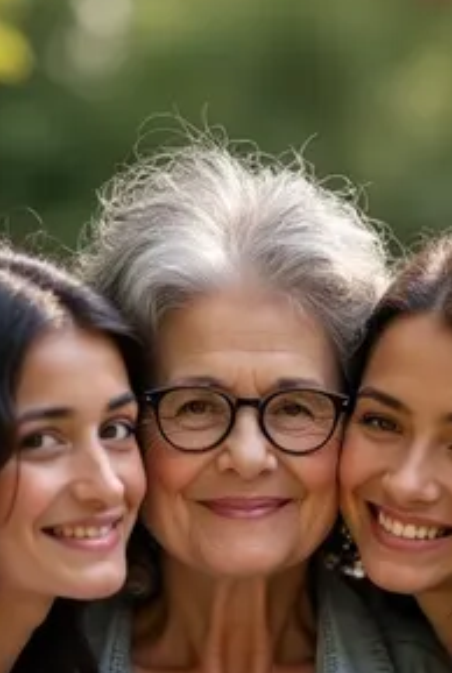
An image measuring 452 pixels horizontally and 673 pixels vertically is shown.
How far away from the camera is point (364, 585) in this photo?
2.84m

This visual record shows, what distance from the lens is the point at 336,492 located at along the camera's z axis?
2677 mm

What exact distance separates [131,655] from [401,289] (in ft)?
1.89

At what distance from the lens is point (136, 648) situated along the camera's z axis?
9.20 feet

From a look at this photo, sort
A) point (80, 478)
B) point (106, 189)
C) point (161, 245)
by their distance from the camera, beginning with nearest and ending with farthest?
1. point (80, 478)
2. point (161, 245)
3. point (106, 189)

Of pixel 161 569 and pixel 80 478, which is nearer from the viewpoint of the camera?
pixel 80 478

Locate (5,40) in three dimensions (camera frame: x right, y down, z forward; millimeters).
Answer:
(-711, -953, 7307)

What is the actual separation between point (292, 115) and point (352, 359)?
11.6 metres

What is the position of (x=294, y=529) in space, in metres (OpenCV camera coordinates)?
(0.08, 0.23, 2.65)

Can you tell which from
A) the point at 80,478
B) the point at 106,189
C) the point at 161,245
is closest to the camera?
the point at 80,478

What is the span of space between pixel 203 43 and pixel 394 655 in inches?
466

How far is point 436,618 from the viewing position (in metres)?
2.67

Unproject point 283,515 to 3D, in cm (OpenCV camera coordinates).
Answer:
(7, 21, 265)

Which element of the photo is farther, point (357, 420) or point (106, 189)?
point (106, 189)

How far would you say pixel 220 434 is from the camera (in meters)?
2.62

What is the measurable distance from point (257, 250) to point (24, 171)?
39.3 feet

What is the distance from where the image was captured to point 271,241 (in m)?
2.75

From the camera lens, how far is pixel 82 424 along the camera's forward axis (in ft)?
7.66

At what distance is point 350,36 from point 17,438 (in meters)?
12.1

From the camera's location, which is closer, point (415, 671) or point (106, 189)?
point (415, 671)

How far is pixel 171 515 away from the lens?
2.65 metres

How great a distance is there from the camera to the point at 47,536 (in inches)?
90.3

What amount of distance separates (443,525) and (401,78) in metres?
11.8
